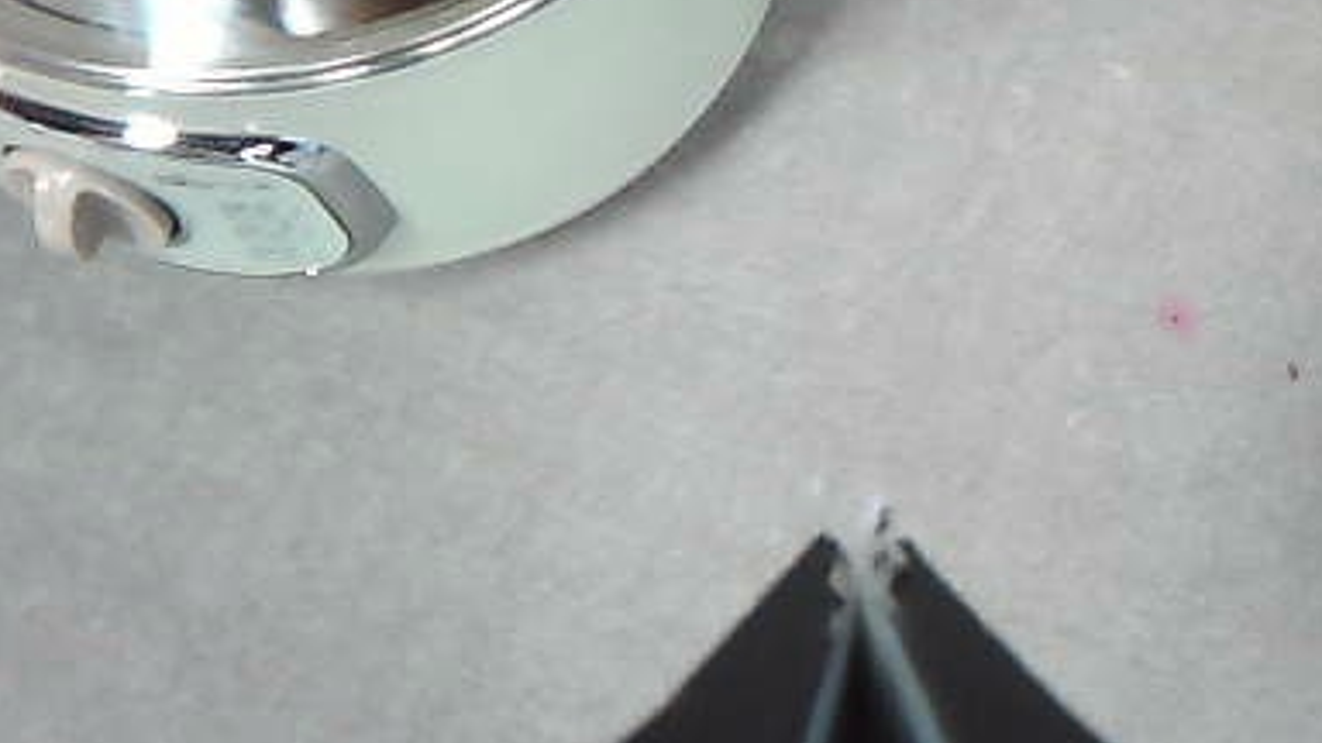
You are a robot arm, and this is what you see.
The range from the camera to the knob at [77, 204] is 35.4 centimeters.
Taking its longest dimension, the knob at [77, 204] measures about 3.8 centimeters.
